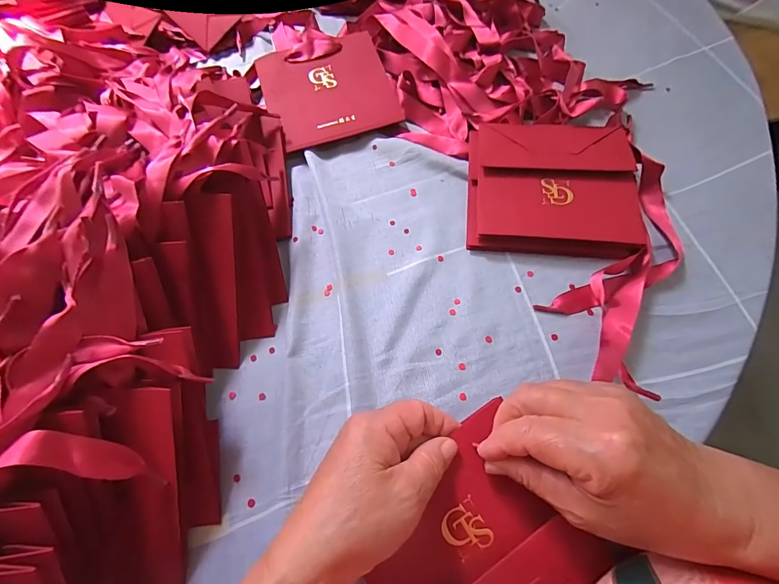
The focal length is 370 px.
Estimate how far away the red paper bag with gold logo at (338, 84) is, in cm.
41.5
